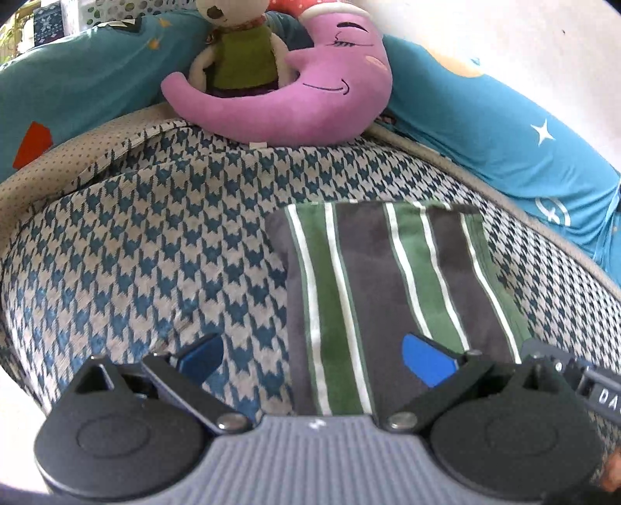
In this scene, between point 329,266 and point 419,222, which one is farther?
point 419,222

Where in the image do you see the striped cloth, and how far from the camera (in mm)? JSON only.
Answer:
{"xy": [388, 280], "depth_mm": 198}

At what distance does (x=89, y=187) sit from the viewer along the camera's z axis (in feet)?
0.663

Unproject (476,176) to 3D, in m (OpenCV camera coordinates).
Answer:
(0.249, -0.144, 0.391)

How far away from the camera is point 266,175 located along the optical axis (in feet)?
0.900

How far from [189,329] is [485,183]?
0.439 meters

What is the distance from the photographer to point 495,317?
190mm

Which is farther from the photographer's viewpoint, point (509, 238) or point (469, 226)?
point (509, 238)

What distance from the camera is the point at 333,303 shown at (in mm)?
184

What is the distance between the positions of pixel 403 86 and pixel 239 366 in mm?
465

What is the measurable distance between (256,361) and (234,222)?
0.122 metres

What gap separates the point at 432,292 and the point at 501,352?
0.231ft

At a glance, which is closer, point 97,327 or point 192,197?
point 97,327

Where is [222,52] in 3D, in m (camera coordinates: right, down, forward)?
(-0.139, -0.315, 0.320)

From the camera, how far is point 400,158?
0.357m

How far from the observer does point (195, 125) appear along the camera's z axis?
11.86 inches

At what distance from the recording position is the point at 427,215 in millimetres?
225

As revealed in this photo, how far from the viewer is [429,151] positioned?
39.5 centimetres
